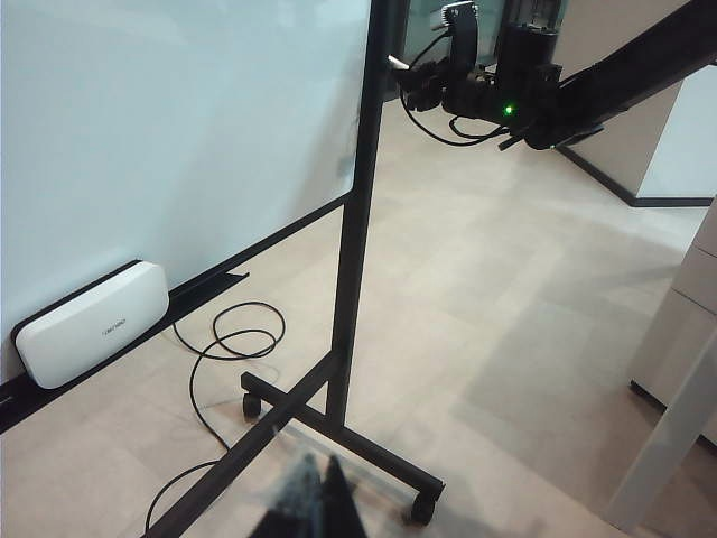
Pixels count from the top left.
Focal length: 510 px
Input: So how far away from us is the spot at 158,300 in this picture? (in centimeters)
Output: 47.6
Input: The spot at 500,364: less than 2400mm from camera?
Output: yes
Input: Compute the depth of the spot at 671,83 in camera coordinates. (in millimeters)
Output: 474
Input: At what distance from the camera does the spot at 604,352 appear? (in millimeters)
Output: 1557
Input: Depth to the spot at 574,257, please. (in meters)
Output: 2.034
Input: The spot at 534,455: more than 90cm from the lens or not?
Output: yes
